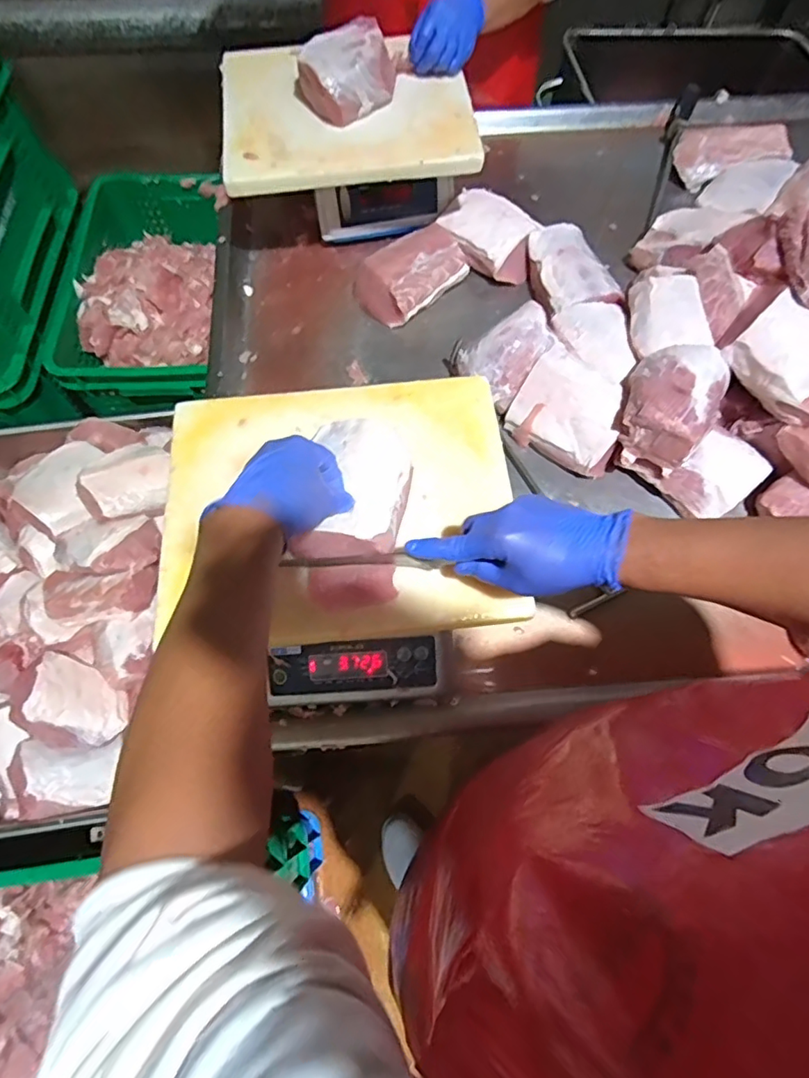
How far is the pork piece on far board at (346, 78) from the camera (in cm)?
81.6
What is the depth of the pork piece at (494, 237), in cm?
93.2
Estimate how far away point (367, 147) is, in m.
0.835
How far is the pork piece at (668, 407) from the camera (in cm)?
72.7
